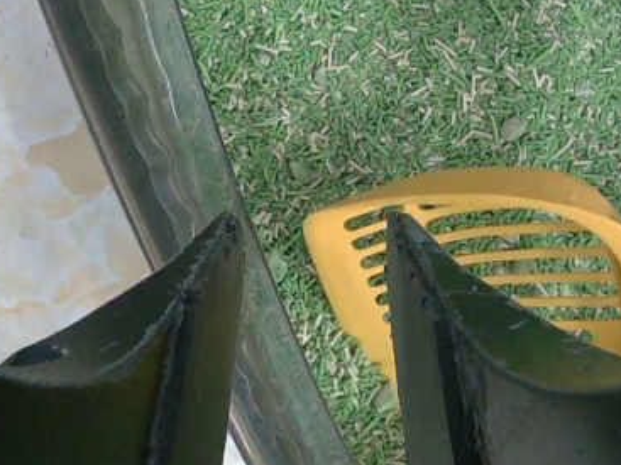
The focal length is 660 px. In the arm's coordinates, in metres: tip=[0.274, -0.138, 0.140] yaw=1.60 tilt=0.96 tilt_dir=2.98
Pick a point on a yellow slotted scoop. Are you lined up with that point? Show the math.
Yellow slotted scoop: at (537, 230)
Spot straight below the gripper: (246, 213)
Offset right in the image ≈ 0.122 m
Offset up in the image ≈ -0.009 m
Image right, in the arm's axes = (cos(yaw), sin(yaw)) = (cos(1.60), sin(1.60)) = (-0.029, 1.000)
Image up, in the arm's axes = (-sin(yaw), cos(yaw)) = (-1.000, -0.029)
Move = offset right * image right + offset up * image up = 0.122 * (-0.029, 1.000) + (-0.009) * (-1.000, -0.029) = (0.005, 0.122) m
Target = tip + move = (0.274, -0.138) + (0.005, 0.122) = (0.279, -0.016) m
Length of the move = sqrt(0.005^2 + 0.122^2) = 0.122 m
Lined up (within 0.02 m)? 0.122 >= 0.02, so no
